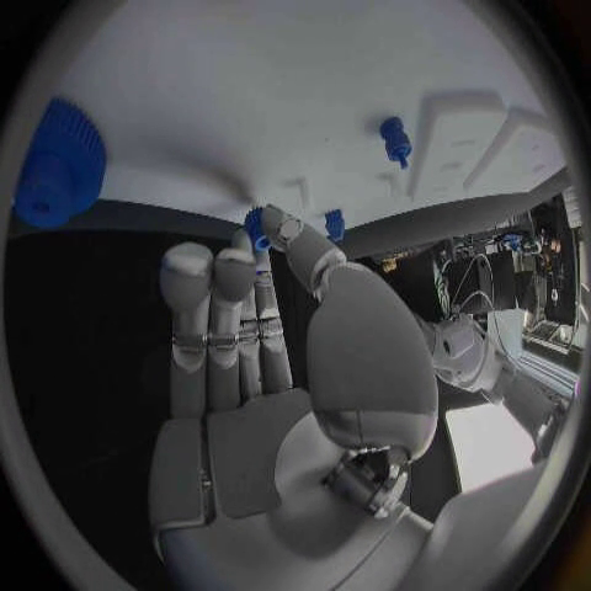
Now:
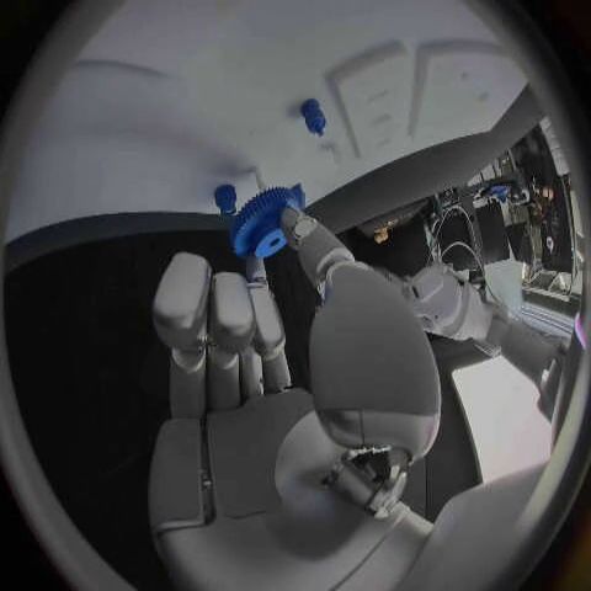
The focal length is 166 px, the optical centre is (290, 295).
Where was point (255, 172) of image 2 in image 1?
[301, 185]
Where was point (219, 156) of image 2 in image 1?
[267, 155]
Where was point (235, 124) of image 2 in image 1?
[303, 118]
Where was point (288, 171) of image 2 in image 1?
[336, 194]
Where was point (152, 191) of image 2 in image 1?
[167, 180]
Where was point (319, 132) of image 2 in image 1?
[402, 161]
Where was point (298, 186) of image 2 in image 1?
[338, 212]
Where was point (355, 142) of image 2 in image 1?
[416, 180]
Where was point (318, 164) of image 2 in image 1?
[369, 194]
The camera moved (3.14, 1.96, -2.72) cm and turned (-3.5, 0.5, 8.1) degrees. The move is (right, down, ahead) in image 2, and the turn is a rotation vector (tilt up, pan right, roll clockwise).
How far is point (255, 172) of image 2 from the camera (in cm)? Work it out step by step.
Match in image 1: (301, 185)
Lens distortion: too large to triangulate
Depth ~ 14.0 cm
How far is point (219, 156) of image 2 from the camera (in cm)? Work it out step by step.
Match in image 1: (267, 155)
Lens distortion: too large to triangulate
Depth ~ 10.3 cm
